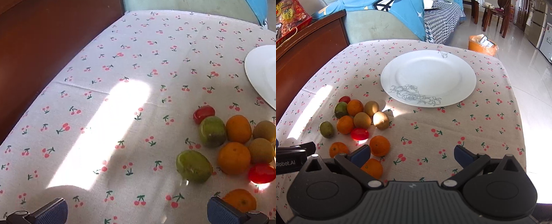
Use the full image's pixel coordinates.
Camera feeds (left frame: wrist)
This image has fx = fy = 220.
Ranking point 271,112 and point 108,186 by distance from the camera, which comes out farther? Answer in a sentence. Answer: Of point 271,112 and point 108,186, the one sitting further away is point 271,112.
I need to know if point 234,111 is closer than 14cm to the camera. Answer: No
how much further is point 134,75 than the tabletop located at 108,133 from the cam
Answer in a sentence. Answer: The difference in camera distance, point 134,75 minus the tabletop located at 108,133, is 6.4cm.
